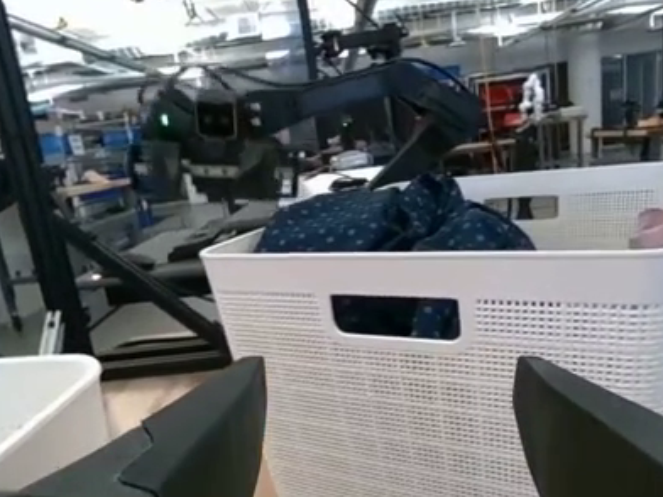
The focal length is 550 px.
Input: How far must the arm move sideways so the gripper is aligned with the pink garment at <655, 230> (inches)?
Output: right 9 inches
Input: Is the gripper going to be short of the pink garment at <655, 230> even after moving 6 inches in the direction it points? Answer yes or no.
Output: yes
Input: Should the end effector go left or right so it's aligned with the navy dotted garment at <399, 217>?
Output: right
Input: Could you estimate how far the navy dotted garment at <399, 217> is from the camera (inches)?
Output: approximately 17 inches
